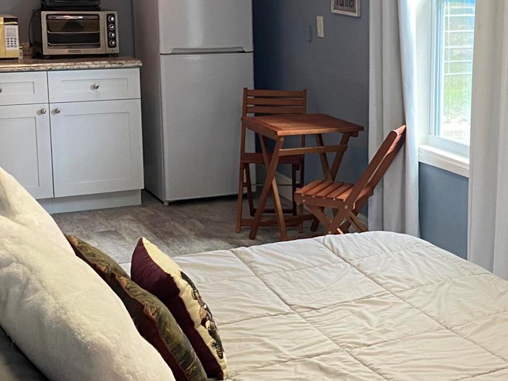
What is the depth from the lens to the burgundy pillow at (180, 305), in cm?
227.5
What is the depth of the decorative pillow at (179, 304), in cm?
227.5
